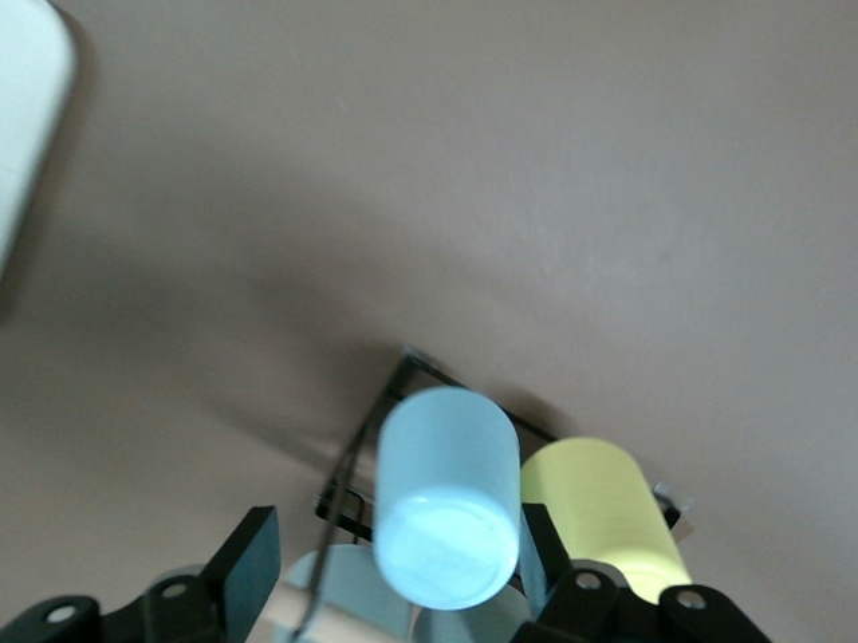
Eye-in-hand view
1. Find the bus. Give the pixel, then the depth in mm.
Not in view.
